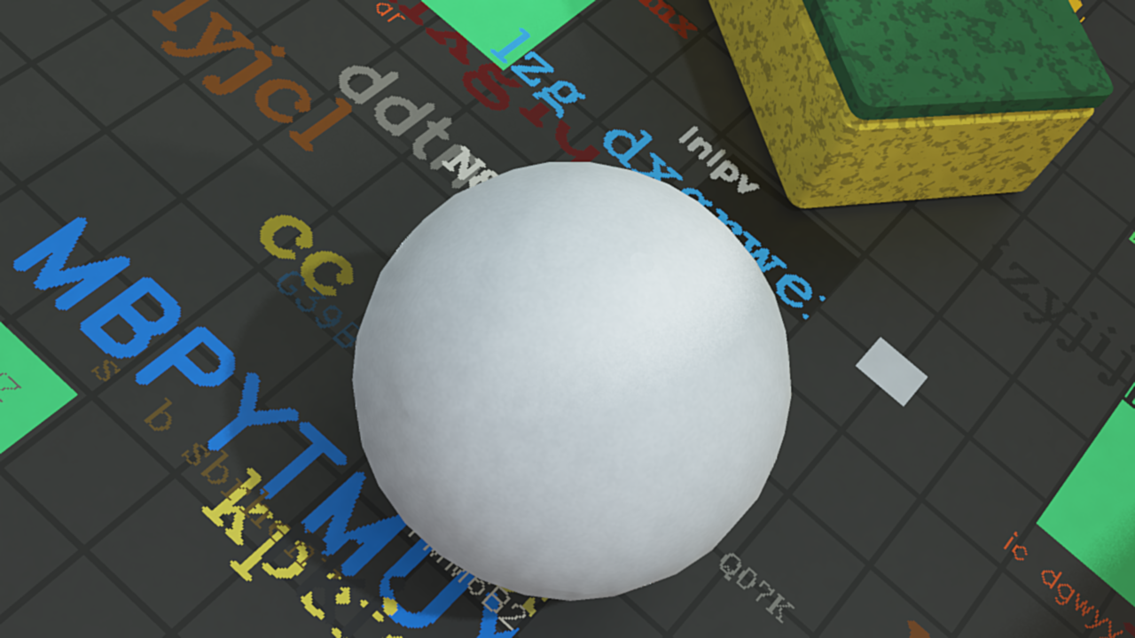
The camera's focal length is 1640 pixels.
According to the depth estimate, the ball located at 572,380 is 0.218 metres from the camera.
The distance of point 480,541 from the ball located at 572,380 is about 0.029 metres.
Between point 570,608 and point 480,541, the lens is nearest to point 480,541.
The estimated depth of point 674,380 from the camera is 0.221 metres.
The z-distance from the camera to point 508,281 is 0.223 metres.
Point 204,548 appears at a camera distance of 0.256 metres.
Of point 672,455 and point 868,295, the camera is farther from point 868,295.
